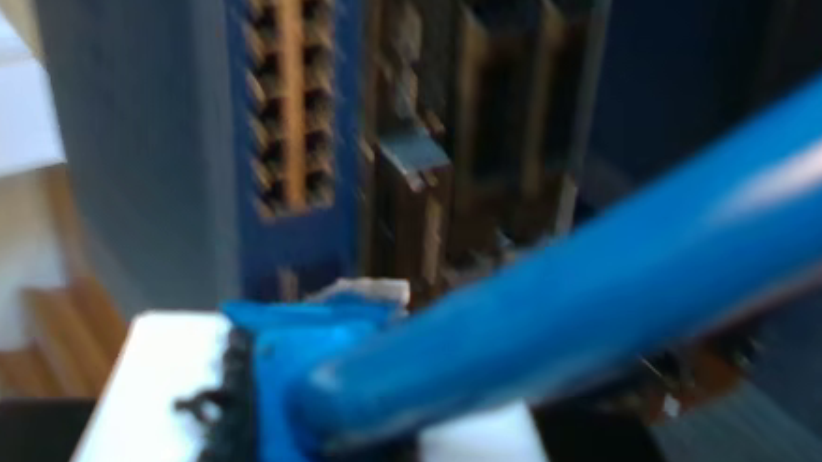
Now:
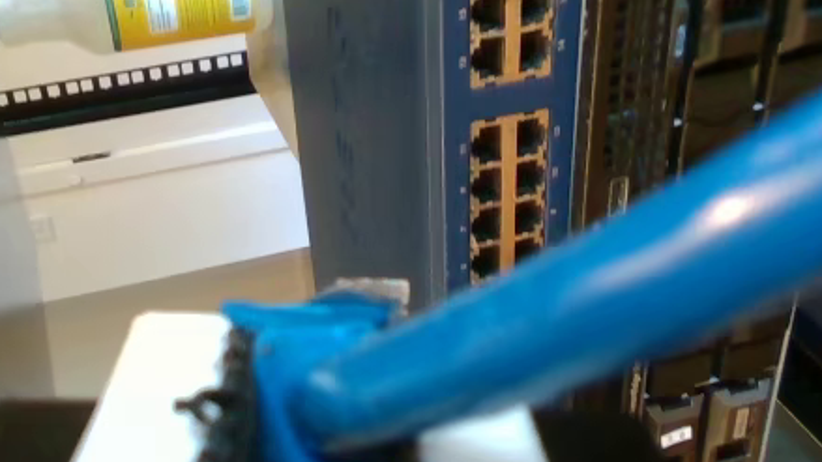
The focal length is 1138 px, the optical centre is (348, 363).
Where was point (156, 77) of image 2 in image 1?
out of view
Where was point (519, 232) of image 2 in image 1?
[306, 80]
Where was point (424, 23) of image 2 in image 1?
out of view
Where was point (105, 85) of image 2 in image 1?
out of view
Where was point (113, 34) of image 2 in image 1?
out of view
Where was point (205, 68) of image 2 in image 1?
out of view
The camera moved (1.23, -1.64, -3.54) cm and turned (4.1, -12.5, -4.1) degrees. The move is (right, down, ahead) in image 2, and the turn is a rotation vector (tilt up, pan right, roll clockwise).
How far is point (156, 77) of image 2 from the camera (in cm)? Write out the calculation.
Match in image 1: out of view, so can't triangulate
Depth by eye ≈ 115.3 cm
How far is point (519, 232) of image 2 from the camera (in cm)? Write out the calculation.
Match in image 1: (306, 80)
Lens distortion: small
With the camera's turn undone = (306, 80) rotated by (-4.1, 12.5, 4.1) degrees = (573, 168)
Parallax in y = 168 - 232 = -64 px
Pixels from centre = 168 - 363 = -195 px
Depth = (focal length · move down - pixels from centre · move ahead) / parallax = (1138 · (-1.64) - (-195) · (-3.54)) / (-64) = (-1866.32 - 690.3) / (-64) = -2556.62 / (-64) = 39.9 cm
